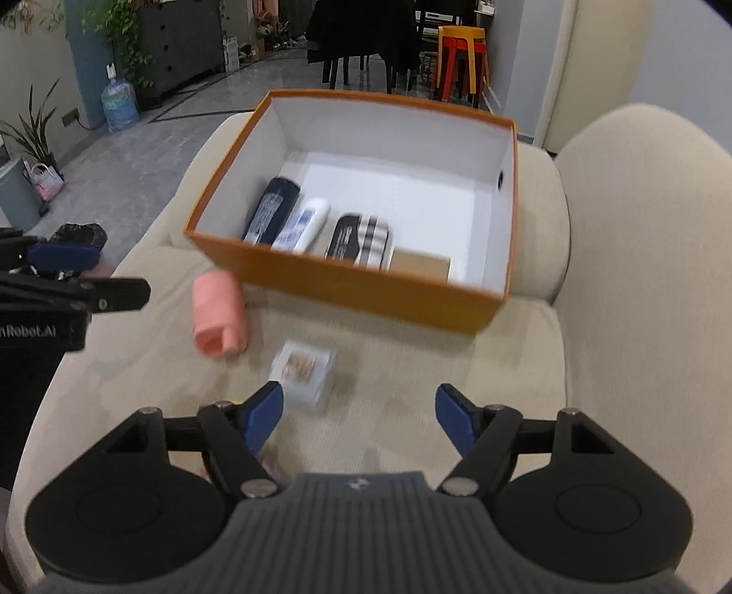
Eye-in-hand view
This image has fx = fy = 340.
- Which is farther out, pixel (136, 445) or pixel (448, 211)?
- pixel (448, 211)
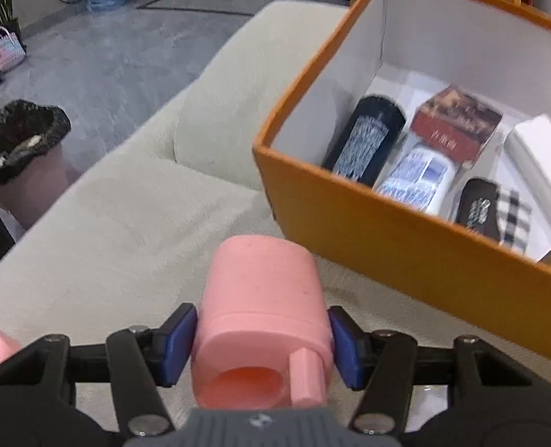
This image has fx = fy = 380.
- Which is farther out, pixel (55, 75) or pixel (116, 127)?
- pixel (55, 75)
